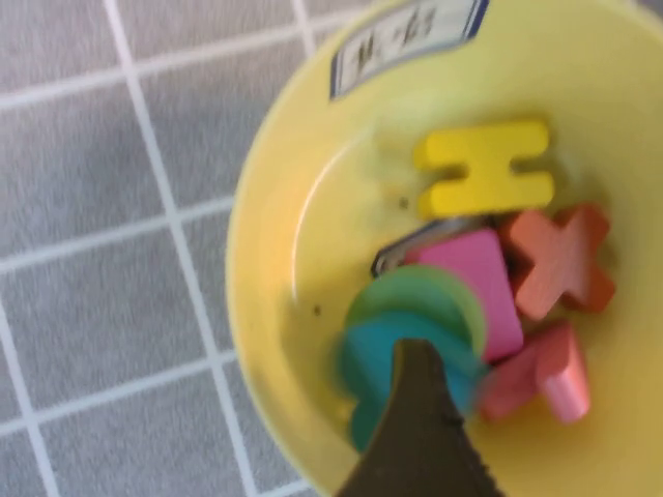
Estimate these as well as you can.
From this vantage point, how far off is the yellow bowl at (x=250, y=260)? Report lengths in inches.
Approximately 5.1 in

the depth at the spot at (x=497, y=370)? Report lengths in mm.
Approximately 163 mm

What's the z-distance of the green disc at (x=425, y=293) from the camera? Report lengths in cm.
Approximately 14.8 cm

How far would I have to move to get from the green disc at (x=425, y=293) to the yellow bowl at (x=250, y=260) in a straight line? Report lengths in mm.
Approximately 43 mm

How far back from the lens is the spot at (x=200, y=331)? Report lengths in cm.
Approximately 16.5 cm

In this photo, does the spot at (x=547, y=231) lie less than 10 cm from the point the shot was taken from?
No

